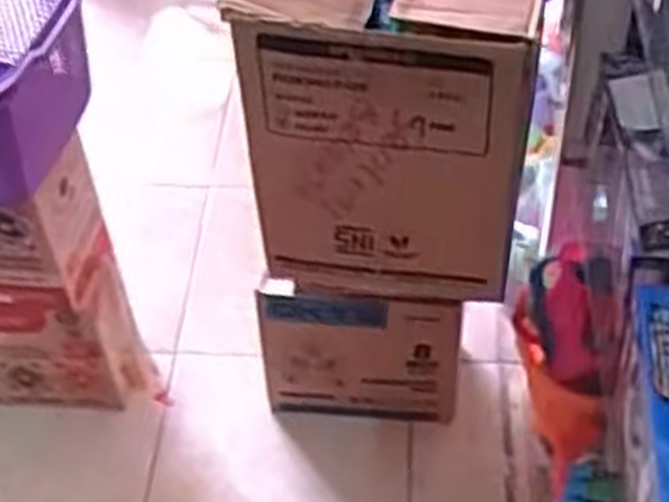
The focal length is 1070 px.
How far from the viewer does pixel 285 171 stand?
3.515 feet

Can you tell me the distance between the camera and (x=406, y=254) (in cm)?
110.3

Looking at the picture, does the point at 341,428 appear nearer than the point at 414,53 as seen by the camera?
No

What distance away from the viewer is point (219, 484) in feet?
5.30

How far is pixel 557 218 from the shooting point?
138.0 cm

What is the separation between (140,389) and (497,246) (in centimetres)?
74.3

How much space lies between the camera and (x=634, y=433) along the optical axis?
3.118ft

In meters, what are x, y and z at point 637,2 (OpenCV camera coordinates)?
(0.316, -0.259, 1.086)

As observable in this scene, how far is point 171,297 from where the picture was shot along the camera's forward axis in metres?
1.83

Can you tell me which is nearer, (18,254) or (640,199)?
(640,199)

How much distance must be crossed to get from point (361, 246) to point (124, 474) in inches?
27.08

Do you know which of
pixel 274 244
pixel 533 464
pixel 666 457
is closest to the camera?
pixel 666 457

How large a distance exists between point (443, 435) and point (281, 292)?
441 millimetres

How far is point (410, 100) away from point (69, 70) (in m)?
0.59

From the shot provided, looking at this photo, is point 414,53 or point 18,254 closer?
point 414,53

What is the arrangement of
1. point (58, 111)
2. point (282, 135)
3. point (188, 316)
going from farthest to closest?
point (188, 316) → point (58, 111) → point (282, 135)

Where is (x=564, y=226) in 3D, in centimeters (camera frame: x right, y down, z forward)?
(29.7, -3.2, 136.6)

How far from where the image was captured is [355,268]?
1.14 meters

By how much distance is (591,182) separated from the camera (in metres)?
1.28

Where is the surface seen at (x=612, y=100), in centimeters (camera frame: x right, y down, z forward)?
(31.2, -16.9, 117.6)

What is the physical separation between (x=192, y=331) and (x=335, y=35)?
38.00 inches

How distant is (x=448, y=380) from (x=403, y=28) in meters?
0.80

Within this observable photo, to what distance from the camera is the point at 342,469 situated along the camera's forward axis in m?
1.66
